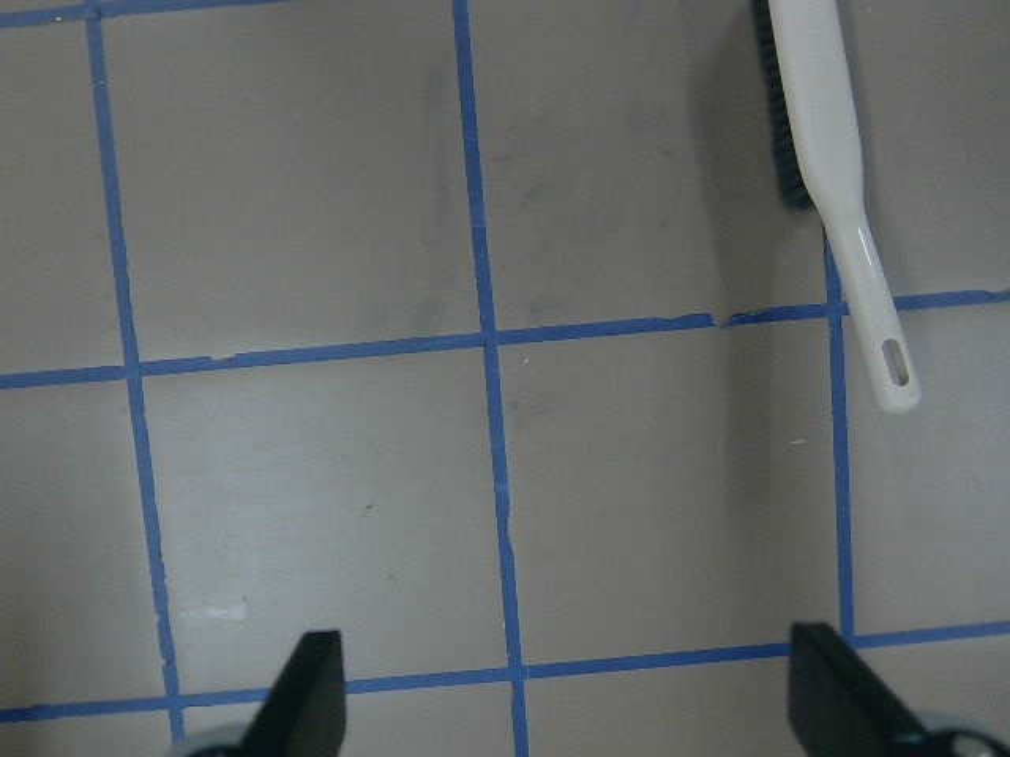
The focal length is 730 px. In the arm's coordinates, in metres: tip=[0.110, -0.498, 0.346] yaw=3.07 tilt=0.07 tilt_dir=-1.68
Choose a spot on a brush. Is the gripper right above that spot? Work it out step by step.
Brush: pixel (811, 109)
Where the gripper would land: (526, 450)
Gap right in the image ≈ 0.175 m
Gap up in the image ≈ 0.213 m
Image right, in the arm's axes = (cos(yaw), sin(yaw)) = (cos(3.07), sin(3.07)) = (-0.997, 0.072)
Image up, in the arm's axes = (-sin(yaw), cos(yaw)) = (-0.072, -0.997)
Move = gap right × image right + gap up × image up = 0.175 × (-0.997, 0.072) + 0.213 × (-0.072, -0.997) = (-0.190, -0.200) m
New position = tip + move = (0.110, -0.498) + (-0.190, -0.200) = (-0.080, -0.698) m
Distance to move = √((-0.190)² + (-0.200)²) = 0.276 m
Lined up (within 0.02 m)? 0.276 ≥ 0.02, so no
